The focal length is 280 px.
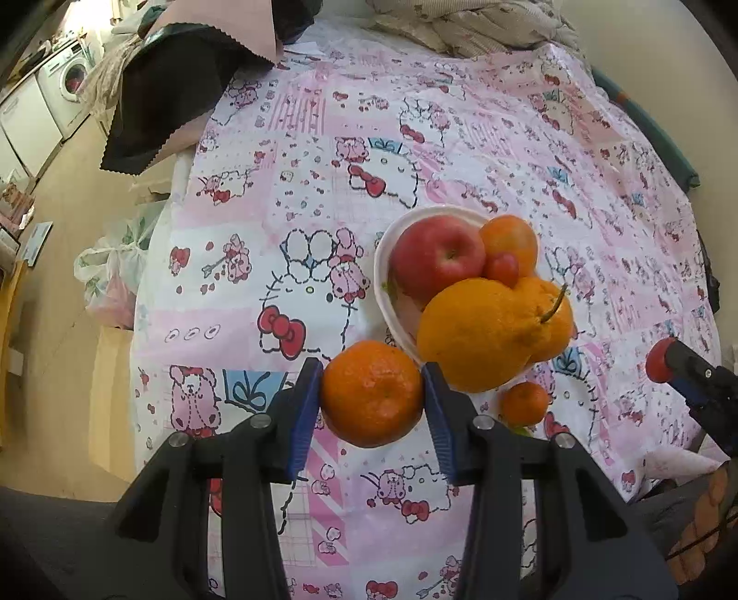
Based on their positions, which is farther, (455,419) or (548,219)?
(548,219)

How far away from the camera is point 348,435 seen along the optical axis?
10.0 centimetres

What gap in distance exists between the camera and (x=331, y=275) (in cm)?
26.3

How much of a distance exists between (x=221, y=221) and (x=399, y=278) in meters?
0.196

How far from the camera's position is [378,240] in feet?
0.956

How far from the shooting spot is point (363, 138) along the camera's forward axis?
0.365m

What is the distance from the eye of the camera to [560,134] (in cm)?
50.8

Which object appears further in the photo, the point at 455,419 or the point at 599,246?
the point at 599,246

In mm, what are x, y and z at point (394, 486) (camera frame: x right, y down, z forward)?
(19, 154, 192)

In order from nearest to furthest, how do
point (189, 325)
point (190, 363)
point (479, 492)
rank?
1. point (479, 492)
2. point (190, 363)
3. point (189, 325)

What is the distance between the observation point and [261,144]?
0.317 m

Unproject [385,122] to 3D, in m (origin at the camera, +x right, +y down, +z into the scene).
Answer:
(0.023, -0.277, 0.394)

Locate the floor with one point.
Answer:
(60, 286)

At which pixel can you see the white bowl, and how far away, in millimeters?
(384, 277), 256 millimeters

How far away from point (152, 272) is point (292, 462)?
0.919ft

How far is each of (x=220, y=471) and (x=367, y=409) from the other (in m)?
0.055

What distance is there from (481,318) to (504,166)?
35.4 cm

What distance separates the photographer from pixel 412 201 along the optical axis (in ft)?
1.065

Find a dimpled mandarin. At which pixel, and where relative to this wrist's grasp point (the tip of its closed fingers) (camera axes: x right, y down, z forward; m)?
(371,393), offset (0.001, 0.001, -0.032)

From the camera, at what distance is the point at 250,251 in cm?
25.9
